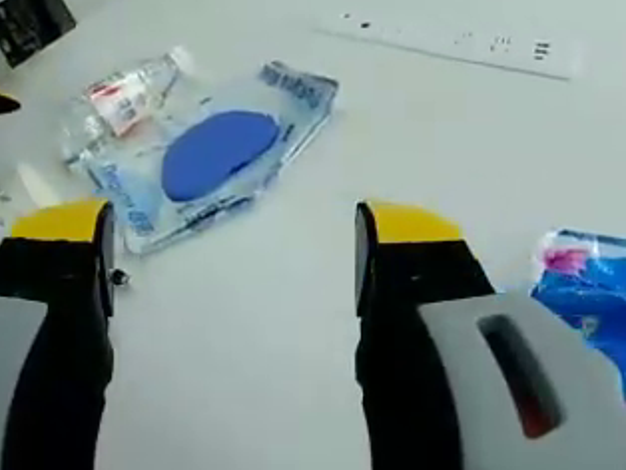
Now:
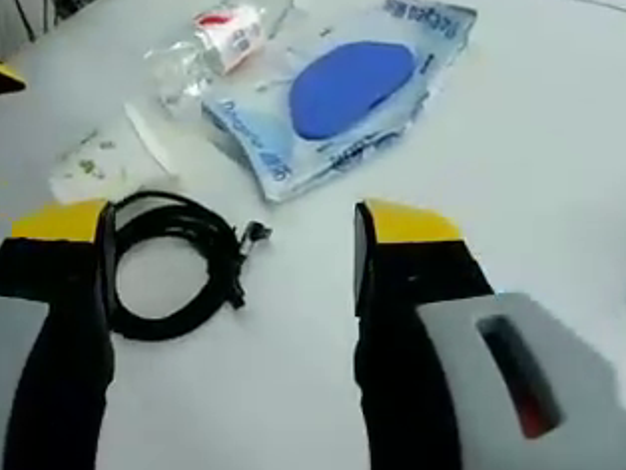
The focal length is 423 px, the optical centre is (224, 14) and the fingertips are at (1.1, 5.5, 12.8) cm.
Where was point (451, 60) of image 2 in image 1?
[311, 129]
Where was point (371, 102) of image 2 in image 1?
[232, 168]
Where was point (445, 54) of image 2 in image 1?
[305, 124]
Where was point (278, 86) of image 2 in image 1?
[155, 151]
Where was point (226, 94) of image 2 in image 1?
[111, 157]
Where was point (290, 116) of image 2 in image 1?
[161, 179]
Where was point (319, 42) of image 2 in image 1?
[198, 111]
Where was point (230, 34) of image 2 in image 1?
[117, 104]
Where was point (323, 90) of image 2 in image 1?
[191, 156]
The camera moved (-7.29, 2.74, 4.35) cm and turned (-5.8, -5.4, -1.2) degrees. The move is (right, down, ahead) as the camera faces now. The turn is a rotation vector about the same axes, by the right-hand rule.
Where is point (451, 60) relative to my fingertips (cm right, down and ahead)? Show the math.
Same point in image 1: (311, 129)
Lens distortion: too large to triangulate
Depth by eye ≈ 28.6 cm
Right of the camera ≈ 17.2 cm
Down from the camera ≈ 3.5 cm
From the fingertips = (right, down, depth) − fingertips = (17.2, 3.5, 28.6) − (1.1, 5.5, 12.8) = (16.1, -2.0, 15.8) cm
Would closing now pinch that exact spot? no
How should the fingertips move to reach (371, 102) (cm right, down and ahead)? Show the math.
Same point in image 1: (232, 168)
Lens distortion: too large to triangulate
Depth by eye ≈ 28.9 cm
Right of the camera ≈ 10.7 cm
Down from the camera ≈ 6.4 cm
From the fingertips = (right, down, depth) − fingertips = (10.7, 6.4, 28.9) − (1.1, 5.5, 12.8) = (9.6, 0.9, 16.1) cm
Would closing now pinch that exact spot? no
